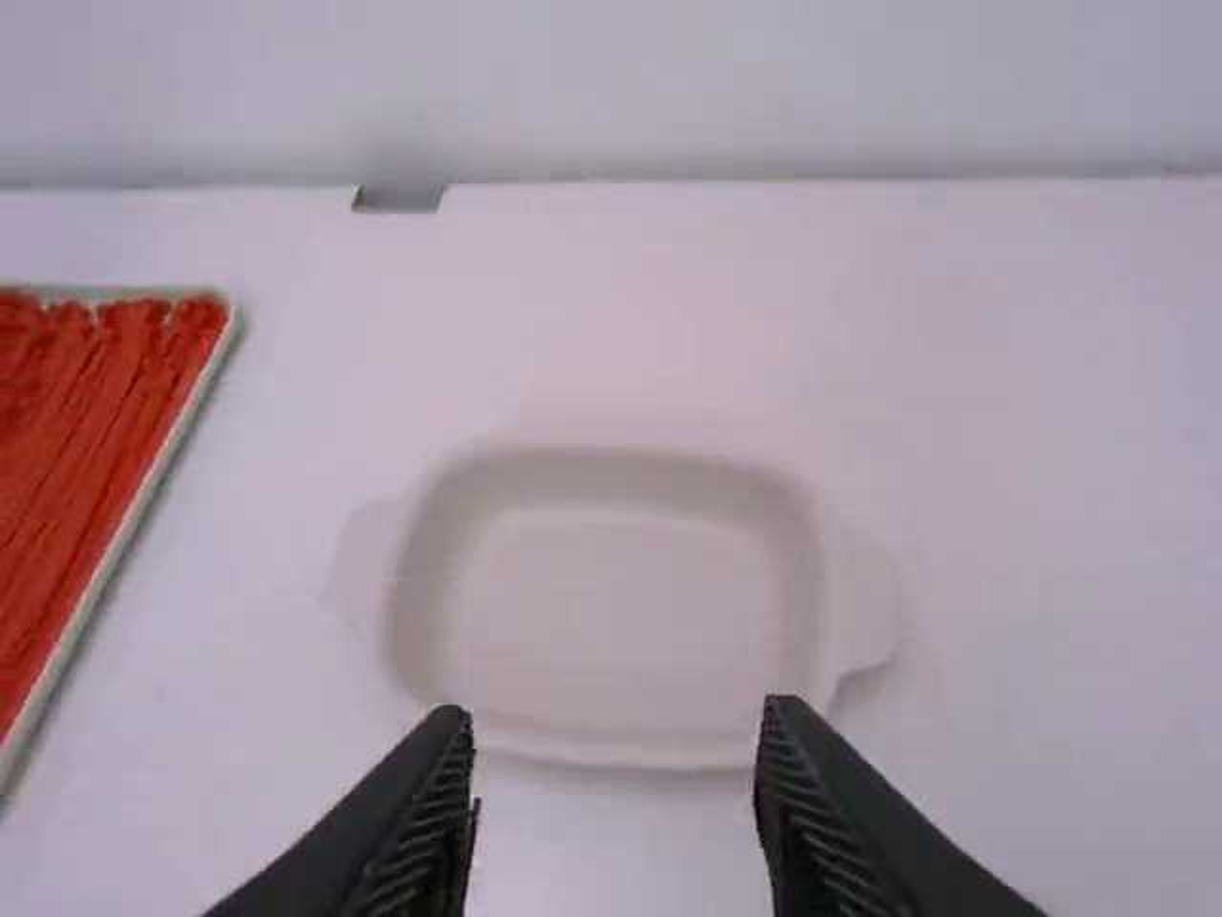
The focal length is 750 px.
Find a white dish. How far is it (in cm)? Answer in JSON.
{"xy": [613, 602], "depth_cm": 34.7}
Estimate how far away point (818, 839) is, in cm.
7.2
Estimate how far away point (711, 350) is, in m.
0.43
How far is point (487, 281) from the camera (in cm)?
48.0
